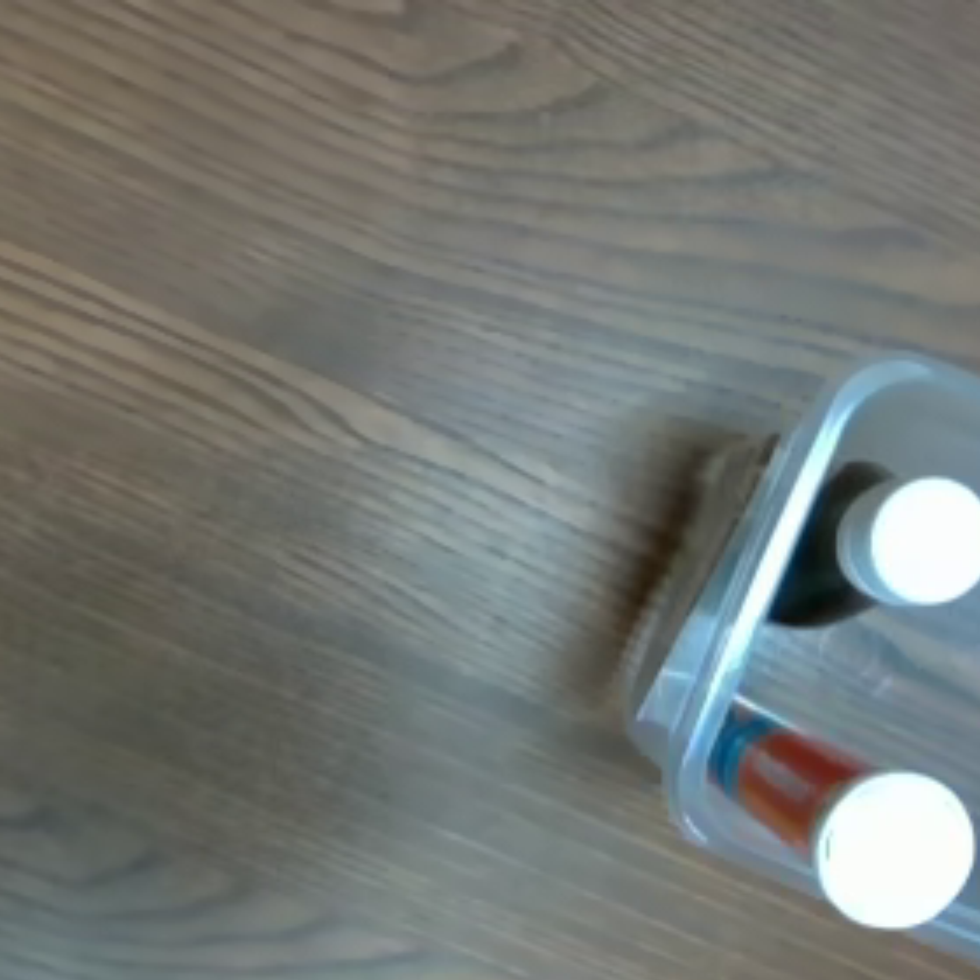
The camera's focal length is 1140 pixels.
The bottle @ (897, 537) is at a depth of 0.26 metres.
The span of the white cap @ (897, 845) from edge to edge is 0.03 metres.
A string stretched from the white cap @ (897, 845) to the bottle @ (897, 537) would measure 0.07 metres.
